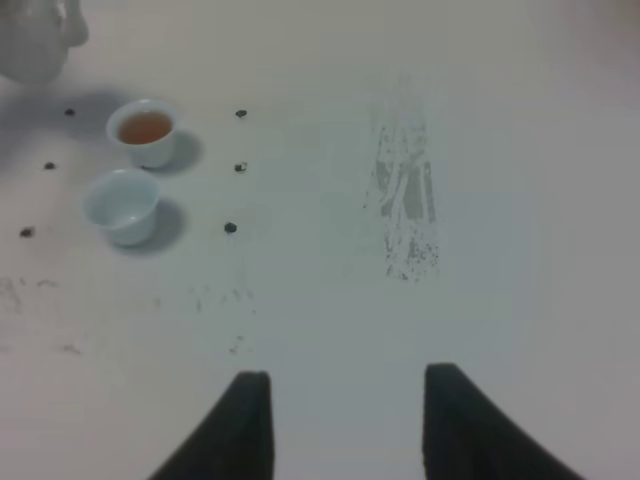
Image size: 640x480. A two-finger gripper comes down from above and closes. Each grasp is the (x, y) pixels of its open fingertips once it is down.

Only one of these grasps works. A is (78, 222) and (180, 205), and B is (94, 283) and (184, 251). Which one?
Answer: A

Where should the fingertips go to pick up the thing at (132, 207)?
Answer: [[78, 241], [179, 203]]

